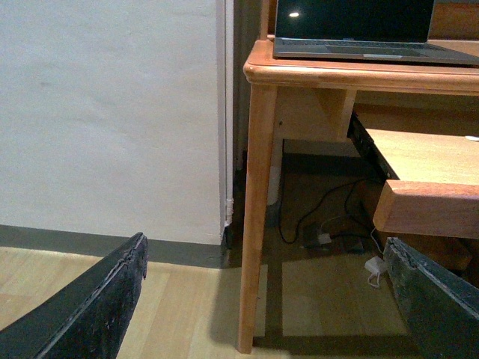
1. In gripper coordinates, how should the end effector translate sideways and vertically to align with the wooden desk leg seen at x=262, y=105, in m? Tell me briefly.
Move 0.025 m to the right and 0.047 m down.
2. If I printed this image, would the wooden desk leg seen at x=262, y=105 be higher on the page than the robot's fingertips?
Yes.
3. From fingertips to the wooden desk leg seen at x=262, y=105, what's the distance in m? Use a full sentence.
The wooden desk leg is located 0.352 m from the end effector's fingertips.
